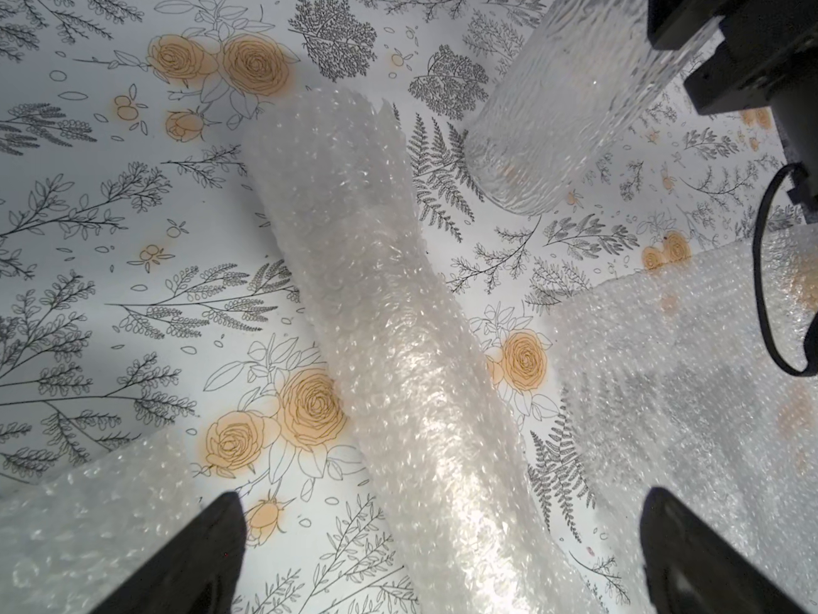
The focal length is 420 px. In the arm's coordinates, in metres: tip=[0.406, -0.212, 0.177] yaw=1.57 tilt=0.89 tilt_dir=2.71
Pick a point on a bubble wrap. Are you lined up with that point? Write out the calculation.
Bubble wrap: pixel (496, 580)
Where the gripper would land if lowered vertically: (304, 455)
Gap right in the image ≈ 0.078 m
Gap up in the image ≈ -0.049 m
Image right, in the arm's axes = (cos(yaw), sin(yaw)) = (cos(1.57), sin(1.57)) = (0.001, 1.000)
Image up, in the arm's axes = (-sin(yaw), cos(yaw)) = (-1.000, 0.001)
Move = gap right × image right + gap up × image up = 0.078 × (0.001, 1.000) + (-0.049) × (-1.000, 0.001) = (0.049, 0.078) m
Target = tip + move = (0.406, -0.212) + (0.049, 0.078) = (0.455, -0.134) m
Length of the move = √(0.049² + 0.078²) = 0.092 m
Lined up (within 0.02 m)? 0.092 ≥ 0.02, so no
